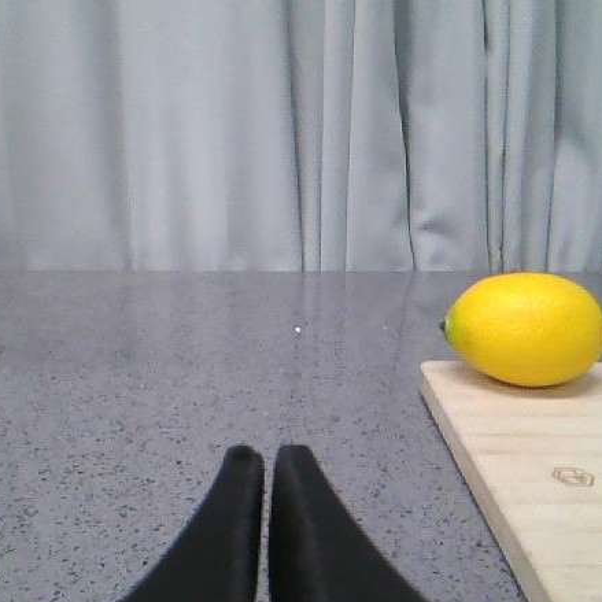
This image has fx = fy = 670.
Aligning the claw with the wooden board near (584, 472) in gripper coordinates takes 145 mm to the right and 108 mm down.
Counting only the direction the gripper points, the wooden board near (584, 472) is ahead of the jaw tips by 162 mm.
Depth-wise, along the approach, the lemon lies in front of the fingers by 241 mm.
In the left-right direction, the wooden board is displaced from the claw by 145 mm to the right.
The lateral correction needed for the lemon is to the right.
